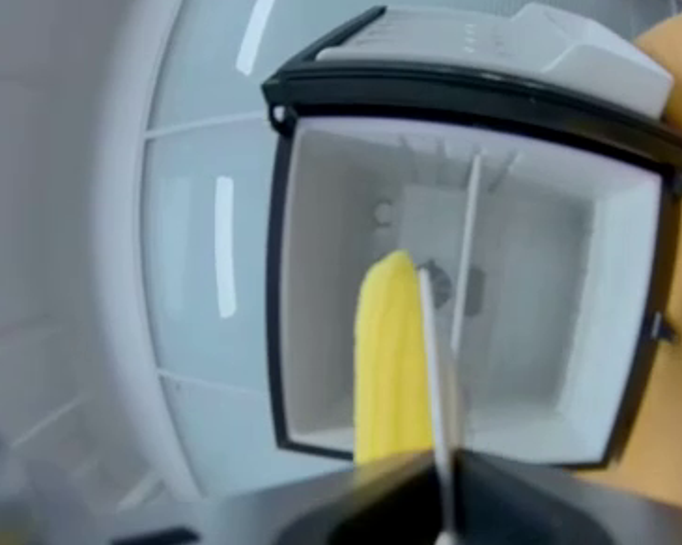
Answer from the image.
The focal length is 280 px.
1. Locate the corn and estimate the distance from the camera (inches). If it isn't there, say "n/a".
(387,361), 5 inches
2. Work out how far the surface at (309,174) is from the camera's viewpoint. A rough figure will do.
13 inches
